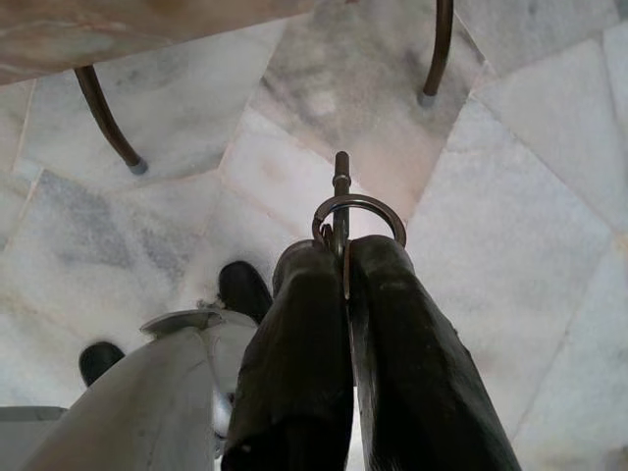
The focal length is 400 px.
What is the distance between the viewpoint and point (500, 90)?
0.660 metres

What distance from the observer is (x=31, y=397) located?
627 mm

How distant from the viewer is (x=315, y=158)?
64.4cm

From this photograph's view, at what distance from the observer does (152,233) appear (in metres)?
0.632

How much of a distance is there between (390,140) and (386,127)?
2.3cm

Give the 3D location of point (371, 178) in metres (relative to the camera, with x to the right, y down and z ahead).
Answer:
(0.098, -0.082, 0.649)

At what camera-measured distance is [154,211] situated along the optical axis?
24.87 inches

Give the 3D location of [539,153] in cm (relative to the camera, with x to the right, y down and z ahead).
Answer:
(38.7, -12.6, 66.6)

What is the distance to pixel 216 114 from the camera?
635 millimetres

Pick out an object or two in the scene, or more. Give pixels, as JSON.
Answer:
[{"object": "key ring", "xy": [359, 204]}]

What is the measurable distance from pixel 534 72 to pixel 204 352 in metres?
0.684

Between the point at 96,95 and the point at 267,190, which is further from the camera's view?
the point at 267,190

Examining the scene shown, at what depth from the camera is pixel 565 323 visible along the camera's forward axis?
0.674 metres

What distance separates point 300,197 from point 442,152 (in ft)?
0.811

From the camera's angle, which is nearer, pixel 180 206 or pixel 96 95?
pixel 96 95

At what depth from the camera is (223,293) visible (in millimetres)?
627

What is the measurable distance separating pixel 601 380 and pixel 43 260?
0.955m
